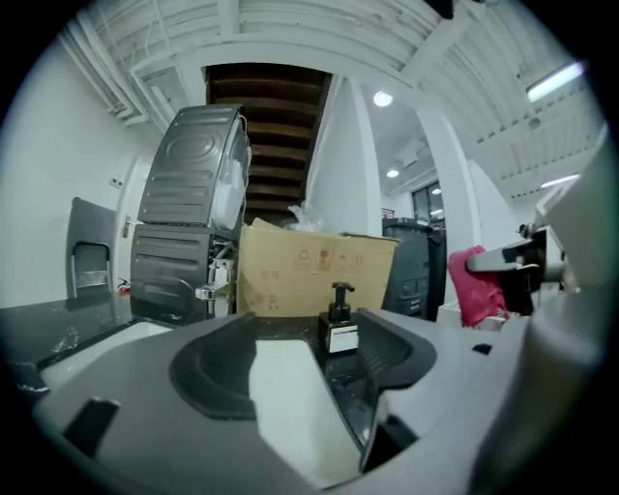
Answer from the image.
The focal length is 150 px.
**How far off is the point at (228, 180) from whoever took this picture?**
Looks like 0.767 m.

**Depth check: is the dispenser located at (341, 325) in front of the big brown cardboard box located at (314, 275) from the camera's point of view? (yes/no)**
yes

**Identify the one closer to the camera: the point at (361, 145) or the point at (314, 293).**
Going with the point at (314, 293).

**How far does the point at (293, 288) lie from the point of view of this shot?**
About 0.421 m.

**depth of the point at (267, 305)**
0.412 m or so.

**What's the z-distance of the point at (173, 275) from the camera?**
Its depth is about 0.560 m.

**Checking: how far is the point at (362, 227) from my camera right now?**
Estimated at 0.792 m.

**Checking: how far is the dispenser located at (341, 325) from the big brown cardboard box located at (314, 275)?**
I get 0.196 m.

